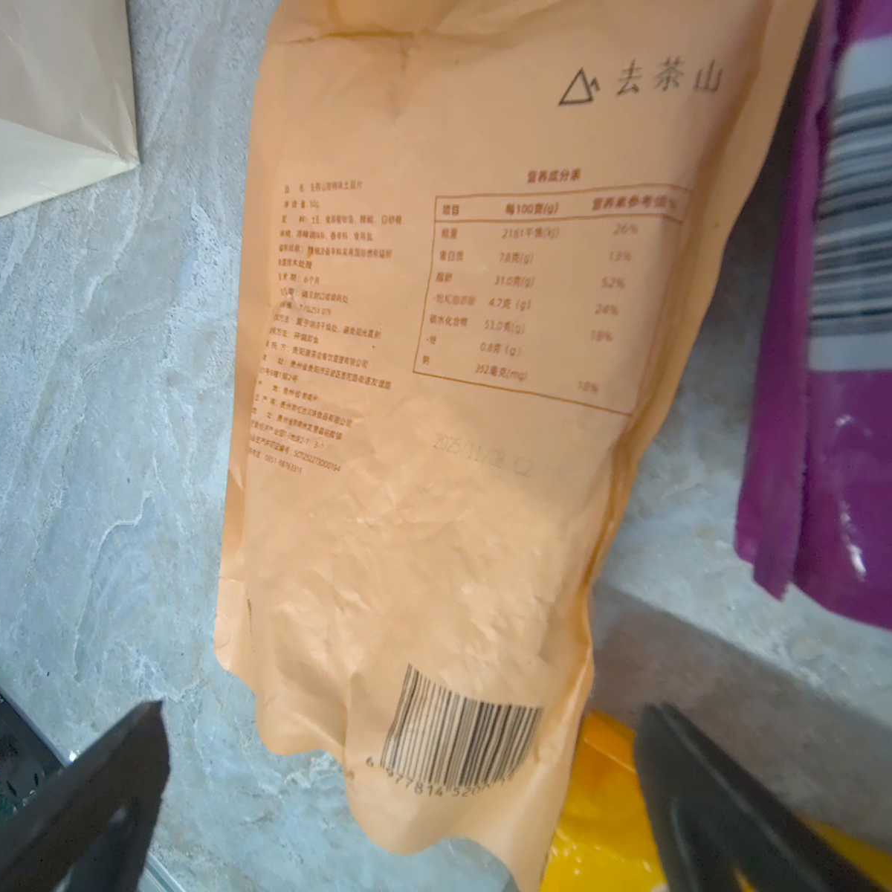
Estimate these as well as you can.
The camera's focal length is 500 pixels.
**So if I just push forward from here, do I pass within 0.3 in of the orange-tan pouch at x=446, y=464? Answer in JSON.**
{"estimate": false}

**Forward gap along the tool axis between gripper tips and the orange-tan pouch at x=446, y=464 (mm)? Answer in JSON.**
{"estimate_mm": 67}

